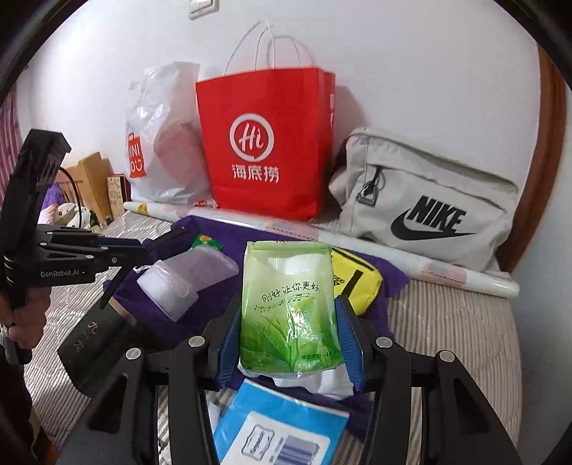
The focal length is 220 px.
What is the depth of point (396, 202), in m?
0.291
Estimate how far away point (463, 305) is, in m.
0.254
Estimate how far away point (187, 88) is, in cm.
32.4
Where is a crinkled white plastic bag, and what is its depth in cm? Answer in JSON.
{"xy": [165, 155], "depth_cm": 35.9}
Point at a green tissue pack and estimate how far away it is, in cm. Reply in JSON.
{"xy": [289, 331], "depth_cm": 9.9}
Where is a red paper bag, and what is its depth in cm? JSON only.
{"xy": [267, 123], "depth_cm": 30.9}
